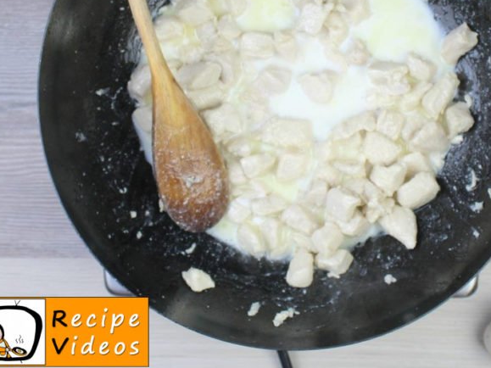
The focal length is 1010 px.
Prompt: What's the diced chicken piece near 287,132's width? Use a full sentence.
Response: The width of the diced chicken piece near 287,132 is 1.8 cm.

Prompt: What's the cooked chicken cube near 418,191's width? Use a full sentence.
Response: The width of the cooked chicken cube near 418,191 is 1.8 cm.

Prompt: The diced chicken piece near 287,132 — depth? Use a full sentence.
Response: The z-distance from the camera to the diced chicken piece near 287,132 is 62.7 cm.

Prompt: Looking at this picture, how long is the diced chicken piece near 287,132? Use a full sentence.
Response: Measured end to end, the diced chicken piece near 287,132 is approximately 3.2 cm.

Prompt: Looking at this picture, how long is the cooked chicken cube near 418,191? Use a full sentence.
Response: The longest measurement of the cooked chicken cube near 418,191 is around 2.7 cm.

